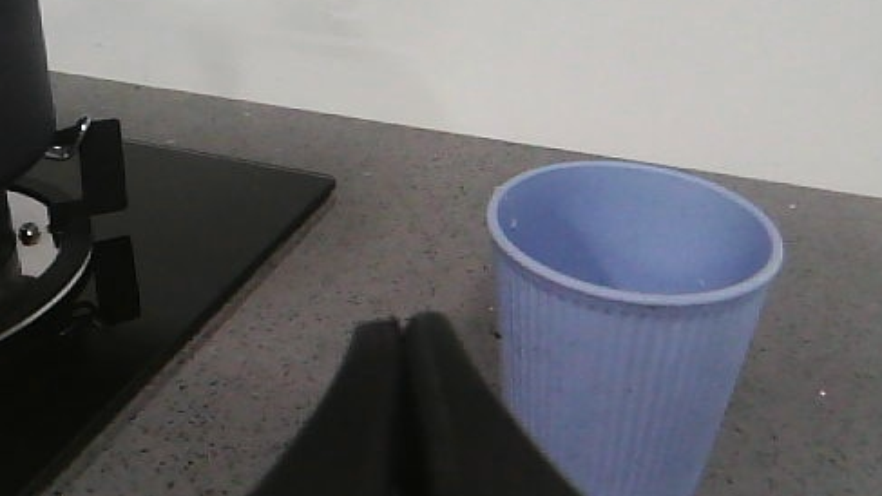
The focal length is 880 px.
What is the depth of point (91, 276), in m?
0.408
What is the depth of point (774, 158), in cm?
53.0
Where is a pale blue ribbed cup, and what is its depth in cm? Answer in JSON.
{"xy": [636, 270], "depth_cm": 30.2}
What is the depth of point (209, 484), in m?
0.305
